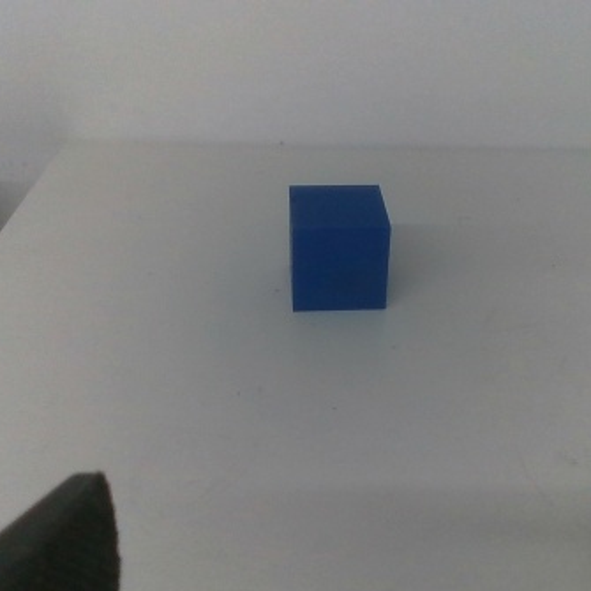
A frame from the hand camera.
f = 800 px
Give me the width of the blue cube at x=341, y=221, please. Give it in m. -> 0.050
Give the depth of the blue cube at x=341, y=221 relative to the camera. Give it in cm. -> 40.9
